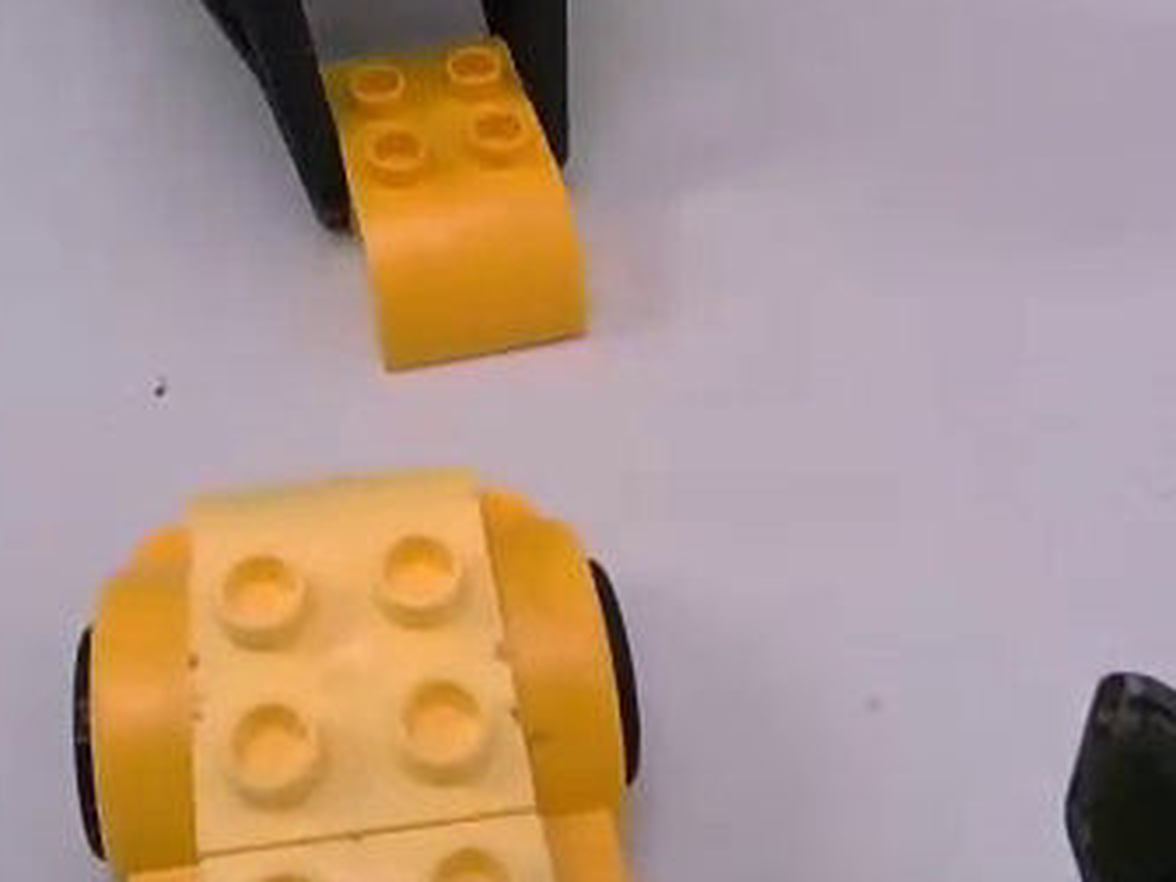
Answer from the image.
Carrying the black wheel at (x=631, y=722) to the toy car means a horizontal move to the left in the frame.
the depth move for the toy car to reach the studded yellow block at (x=460, y=208), relative to the camera, is farther
Along the image's vertical axis, the black wheel is displaced from the studded yellow block at (x=460, y=208) in this direction: down.
The way the studded yellow block at (x=460, y=208) must go, vertically in the frame, to land at the toy car is down.
